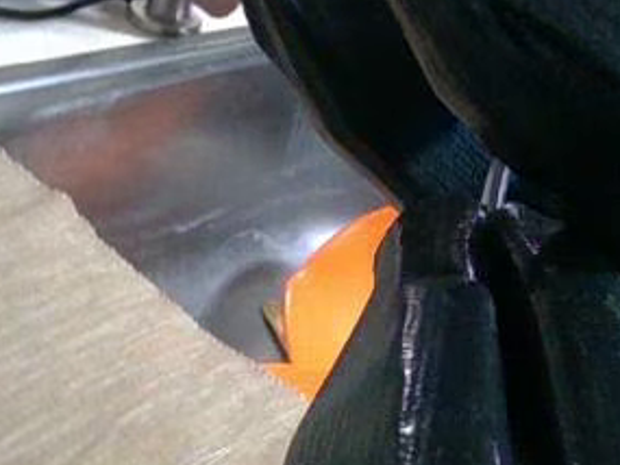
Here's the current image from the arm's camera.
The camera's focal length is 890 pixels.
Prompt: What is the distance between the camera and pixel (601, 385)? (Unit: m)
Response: About 0.063 metres.

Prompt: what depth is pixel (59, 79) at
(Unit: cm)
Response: About 46.9 centimetres.

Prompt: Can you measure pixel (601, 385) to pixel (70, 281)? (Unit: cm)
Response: About 29.0 centimetres.

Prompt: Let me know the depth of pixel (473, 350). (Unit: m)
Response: About 0.066 metres.

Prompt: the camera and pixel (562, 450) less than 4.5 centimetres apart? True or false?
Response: False.

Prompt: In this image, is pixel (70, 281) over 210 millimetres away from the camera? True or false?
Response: True.

